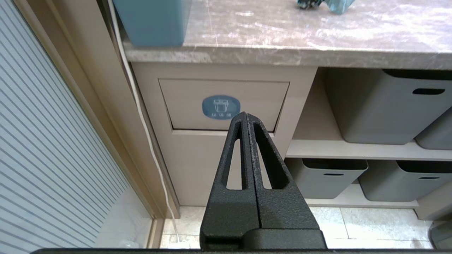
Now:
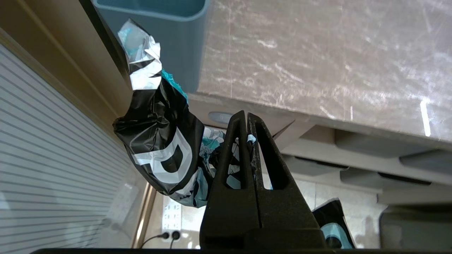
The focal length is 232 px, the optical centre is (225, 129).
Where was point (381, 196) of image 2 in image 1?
[419, 209]
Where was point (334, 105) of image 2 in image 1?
[321, 40]
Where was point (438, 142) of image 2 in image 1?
[439, 56]
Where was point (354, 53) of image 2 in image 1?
[326, 11]
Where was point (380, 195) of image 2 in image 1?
[417, 208]
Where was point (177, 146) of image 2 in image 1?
out of view
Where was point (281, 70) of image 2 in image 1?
[262, 26]
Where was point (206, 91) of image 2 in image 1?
[192, 44]
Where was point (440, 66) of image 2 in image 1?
[408, 10]
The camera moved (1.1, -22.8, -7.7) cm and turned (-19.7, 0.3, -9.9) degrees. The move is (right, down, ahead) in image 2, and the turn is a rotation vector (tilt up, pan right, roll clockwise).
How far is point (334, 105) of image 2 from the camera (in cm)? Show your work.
In image 1: (321, 40)
Lens distortion: small
Corrected for the turn = (321, 40) rotated by (19.7, -0.3, 9.9) degrees = (364, -45)
Disparity in y = -45 - 105 = -150 px
Pixels from centre = -45 - 129 = -174 px
Depth = (focal length × move down - pixels from centre × move ahead) / disparity = (232 × (-22.8) - (-174) × (-7.7)) / (-150) = (-5289.6 - 1339.8) / (-150) = -6629.4 / (-150) = 44.2 cm
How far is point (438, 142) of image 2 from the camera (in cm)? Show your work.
In image 1: (439, 56)
Lens distortion: small
Corrected for the turn = (439, 56) rotated by (19.7, -0.3, 9.9) degrees = (489, 3)
Disparity in y = 3 - 142 = -139 px
Pixels from centre = 3 - 129 = -126 px
Depth = (focal length × move down - pixels from centre × move ahead) / disparity = (232 × (-22.8) - (-126) × (-7.7)) / (-139) = (-5289.6 - 970.2) / (-139) = -6259.8 / (-139) = 45.0 cm
